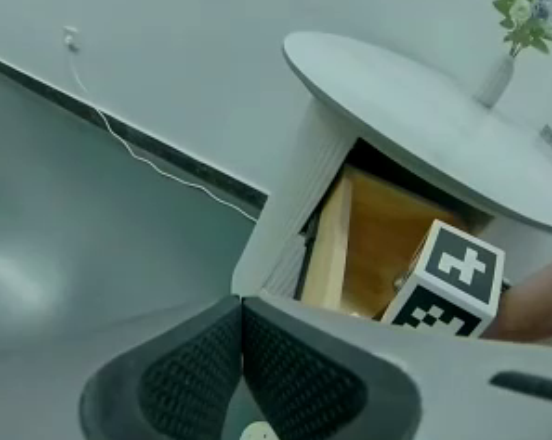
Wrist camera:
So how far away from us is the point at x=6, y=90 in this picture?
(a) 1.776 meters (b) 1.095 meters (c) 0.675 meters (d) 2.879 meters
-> (b)
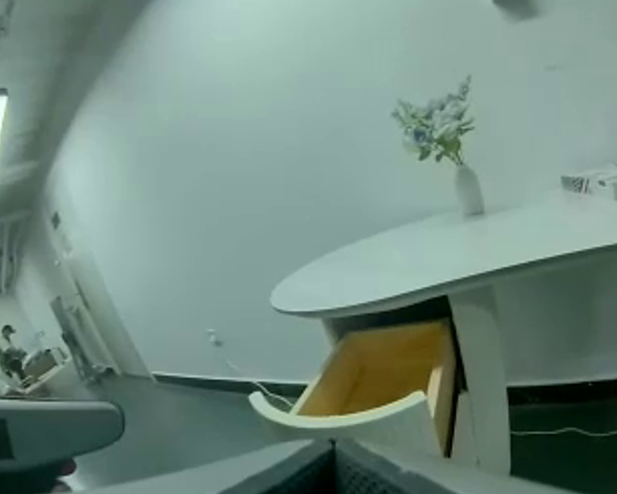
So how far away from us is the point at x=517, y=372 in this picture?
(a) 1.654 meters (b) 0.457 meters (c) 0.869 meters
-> (c)
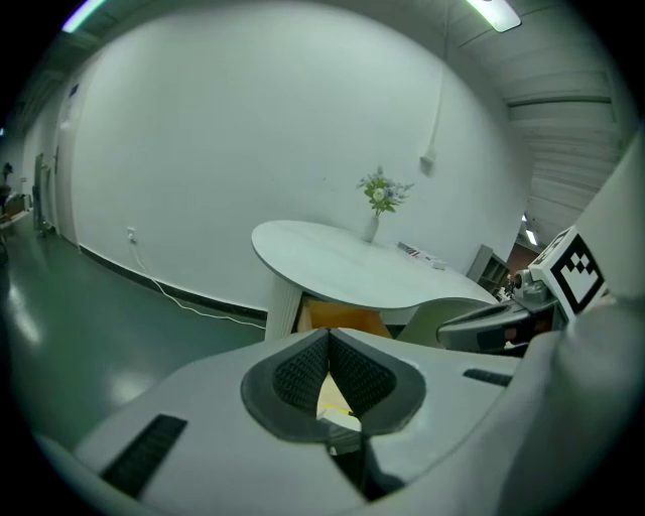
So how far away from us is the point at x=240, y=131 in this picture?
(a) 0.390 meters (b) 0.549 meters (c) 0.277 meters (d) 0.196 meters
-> (b)
